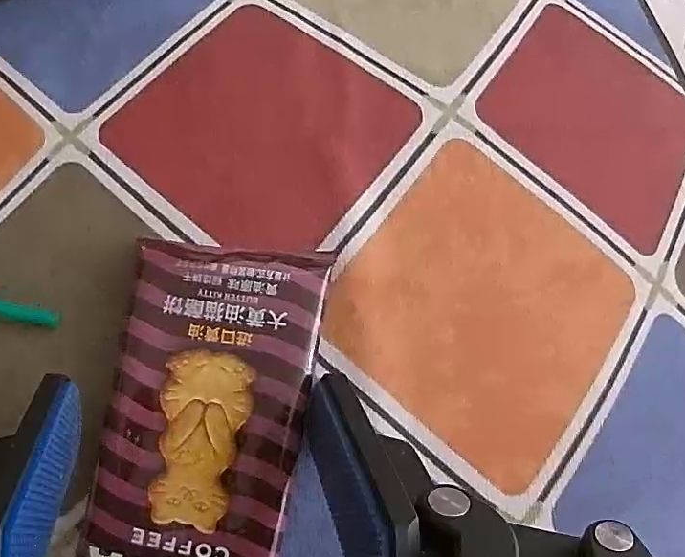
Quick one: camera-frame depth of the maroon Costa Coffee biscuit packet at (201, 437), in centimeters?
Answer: About 11.7 cm
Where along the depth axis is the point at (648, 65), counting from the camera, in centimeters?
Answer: About 17.7 cm
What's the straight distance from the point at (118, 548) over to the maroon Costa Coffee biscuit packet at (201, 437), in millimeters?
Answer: About 30 mm
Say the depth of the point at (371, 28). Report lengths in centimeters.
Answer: About 16.8 cm
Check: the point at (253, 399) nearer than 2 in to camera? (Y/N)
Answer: N
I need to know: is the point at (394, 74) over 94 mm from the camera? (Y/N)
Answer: Y
